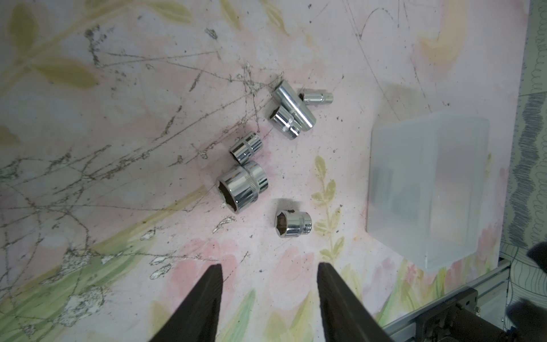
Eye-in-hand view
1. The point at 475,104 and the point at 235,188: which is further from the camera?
the point at 475,104
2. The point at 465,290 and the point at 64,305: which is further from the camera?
the point at 465,290
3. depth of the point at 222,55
158 mm
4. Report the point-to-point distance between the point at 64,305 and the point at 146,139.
116 mm
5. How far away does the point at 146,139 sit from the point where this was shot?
140 mm
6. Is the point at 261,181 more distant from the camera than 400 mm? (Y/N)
N
